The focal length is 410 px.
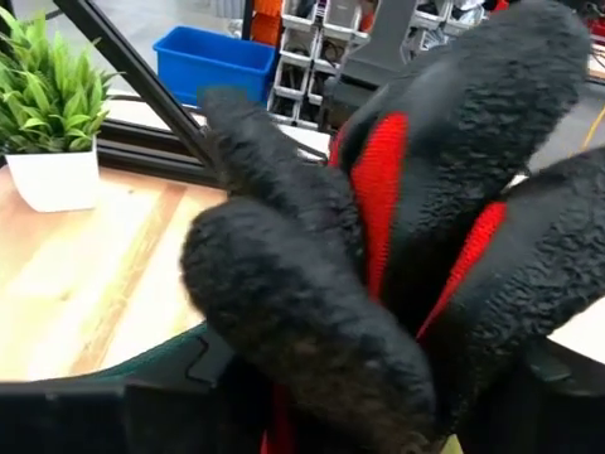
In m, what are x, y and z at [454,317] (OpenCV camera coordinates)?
(0.024, 0.014, 0.064)

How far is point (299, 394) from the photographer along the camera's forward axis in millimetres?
67

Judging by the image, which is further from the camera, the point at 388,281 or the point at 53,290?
the point at 53,290

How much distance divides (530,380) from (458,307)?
15mm

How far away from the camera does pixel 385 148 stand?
70 mm

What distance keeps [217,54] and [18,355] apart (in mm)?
2159

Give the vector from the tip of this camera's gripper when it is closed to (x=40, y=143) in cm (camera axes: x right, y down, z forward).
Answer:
(-22.3, -8.7, 22.0)

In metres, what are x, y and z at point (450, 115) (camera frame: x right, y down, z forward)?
(0.023, -0.017, 0.061)

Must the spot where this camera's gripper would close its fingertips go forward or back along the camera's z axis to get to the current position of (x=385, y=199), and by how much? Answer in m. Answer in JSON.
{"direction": "back", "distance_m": 0.038}

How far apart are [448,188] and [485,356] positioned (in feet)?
0.089

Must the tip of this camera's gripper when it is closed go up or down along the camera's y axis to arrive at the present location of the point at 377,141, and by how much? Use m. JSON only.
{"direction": "up", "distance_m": 0.034}

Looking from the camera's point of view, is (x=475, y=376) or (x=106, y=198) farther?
(x=106, y=198)

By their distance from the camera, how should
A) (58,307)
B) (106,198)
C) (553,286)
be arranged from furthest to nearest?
1. (106,198)
2. (58,307)
3. (553,286)

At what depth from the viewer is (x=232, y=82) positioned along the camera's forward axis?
197.7 centimetres

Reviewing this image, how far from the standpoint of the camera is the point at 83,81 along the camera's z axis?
34.1cm

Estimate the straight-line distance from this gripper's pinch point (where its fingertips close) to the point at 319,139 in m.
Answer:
0.508

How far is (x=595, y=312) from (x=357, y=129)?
1.577 feet

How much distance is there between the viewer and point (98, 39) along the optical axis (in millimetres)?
358

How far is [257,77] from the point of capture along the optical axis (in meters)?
1.951

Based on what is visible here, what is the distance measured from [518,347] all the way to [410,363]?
0.016 metres

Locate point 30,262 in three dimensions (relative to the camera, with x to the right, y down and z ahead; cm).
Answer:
(-22.7, 3.0, 34.1)

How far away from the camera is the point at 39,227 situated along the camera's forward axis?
0.372 metres

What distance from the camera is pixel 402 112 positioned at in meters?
0.068

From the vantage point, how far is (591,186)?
5.6 centimetres

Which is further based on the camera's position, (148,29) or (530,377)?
(148,29)

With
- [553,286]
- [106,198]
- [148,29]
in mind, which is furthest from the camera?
[148,29]
